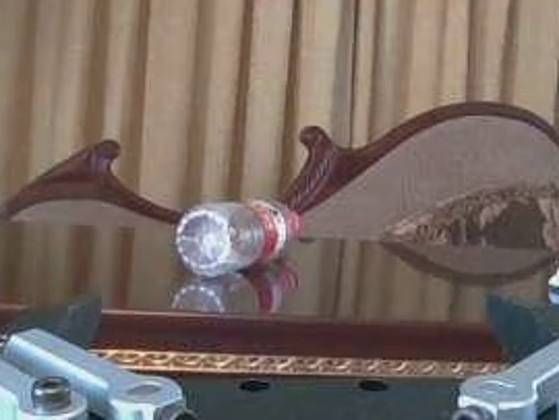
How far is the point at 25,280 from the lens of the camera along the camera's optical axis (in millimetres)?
634

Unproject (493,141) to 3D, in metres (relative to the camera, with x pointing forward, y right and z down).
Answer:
(2.291, 0.598, -0.194)

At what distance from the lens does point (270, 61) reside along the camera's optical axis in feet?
8.848

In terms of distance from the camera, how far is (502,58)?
9.609 ft

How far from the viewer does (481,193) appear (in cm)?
206.3

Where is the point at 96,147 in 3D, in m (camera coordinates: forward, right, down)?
(2.077, -0.471, -0.161)

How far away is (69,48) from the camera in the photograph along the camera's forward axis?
2595mm

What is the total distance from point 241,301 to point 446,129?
175.5 cm

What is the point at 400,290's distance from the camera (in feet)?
2.366

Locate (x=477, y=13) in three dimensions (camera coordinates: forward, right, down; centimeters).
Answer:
(288.7, 70.9, -70.8)

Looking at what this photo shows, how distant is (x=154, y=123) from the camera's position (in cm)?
266.9

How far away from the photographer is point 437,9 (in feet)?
9.374

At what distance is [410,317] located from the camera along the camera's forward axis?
0.636 m

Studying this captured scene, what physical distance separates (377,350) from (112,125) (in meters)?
2.147

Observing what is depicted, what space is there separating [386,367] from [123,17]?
7.384 ft

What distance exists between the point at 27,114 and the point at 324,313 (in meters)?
2.195
